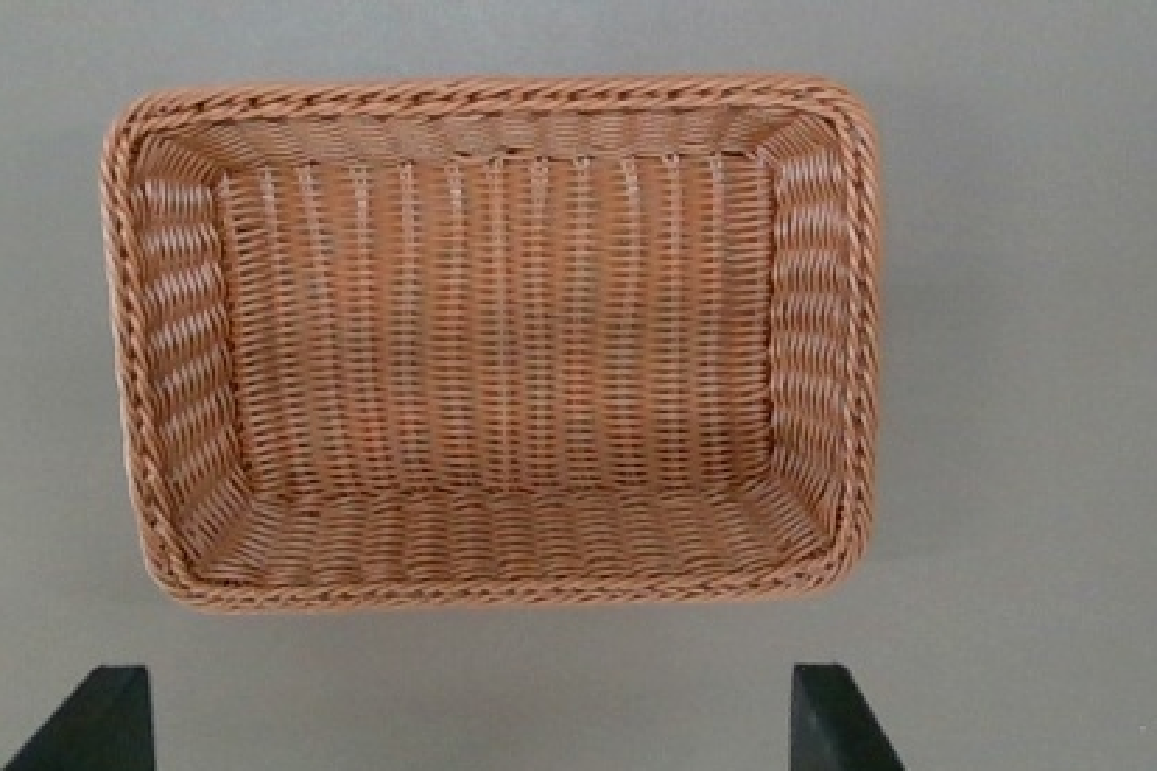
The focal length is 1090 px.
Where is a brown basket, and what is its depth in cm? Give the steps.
Location: (479, 101)
Edge pixels: (115, 350), (878, 335)
Size in pixels = √((878 − 115)² + (350 − 335)²) = 763 px
Physical size ≈ 33.9 cm
Depth = focal length × physical size / size in pixels = 1090 × 33.9 / 763 = 48.4 cm
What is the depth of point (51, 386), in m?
0.54
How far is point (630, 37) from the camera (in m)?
0.52
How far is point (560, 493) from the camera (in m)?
0.56
